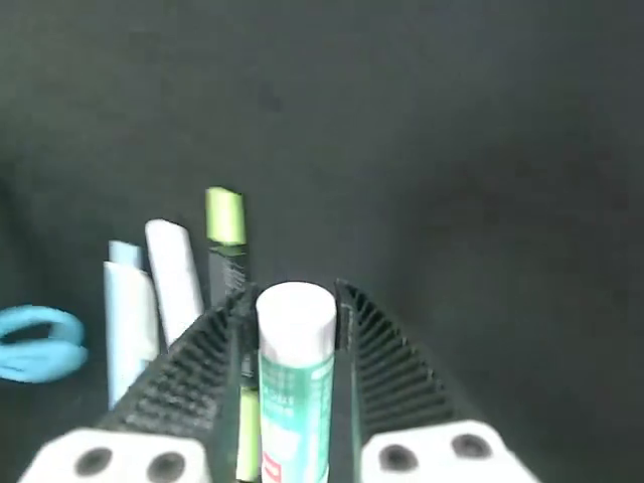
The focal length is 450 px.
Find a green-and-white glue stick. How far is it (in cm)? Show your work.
Location: (294, 371)
Opposite edges: (259, 382), (332, 382)
Span in the image = 332 - 259 = 73 px
True span: about 2.1 cm
Distance = focal length * true span / span in the image = 450 * 2.1 / 73 = 12.9 cm
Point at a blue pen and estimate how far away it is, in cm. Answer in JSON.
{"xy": [123, 302], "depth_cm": 22.2}
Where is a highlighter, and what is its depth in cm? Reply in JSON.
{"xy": [224, 215], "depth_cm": 22.9}
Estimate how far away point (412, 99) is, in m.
0.239
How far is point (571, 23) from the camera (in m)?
0.246
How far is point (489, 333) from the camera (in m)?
0.233
